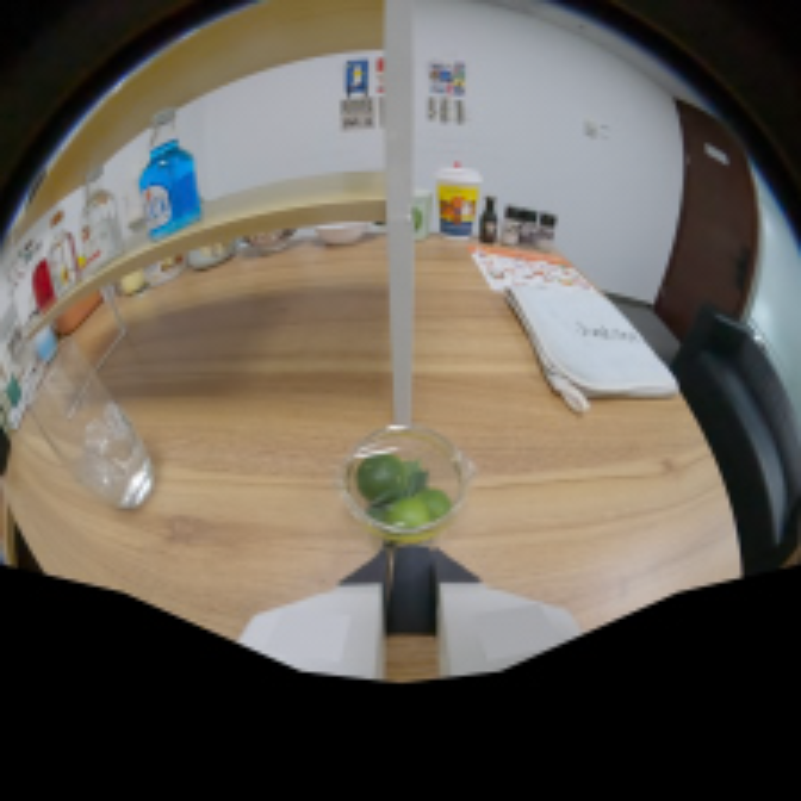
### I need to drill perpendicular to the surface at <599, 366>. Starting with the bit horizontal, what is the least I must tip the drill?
89 degrees.

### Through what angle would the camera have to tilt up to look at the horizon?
47 degrees.

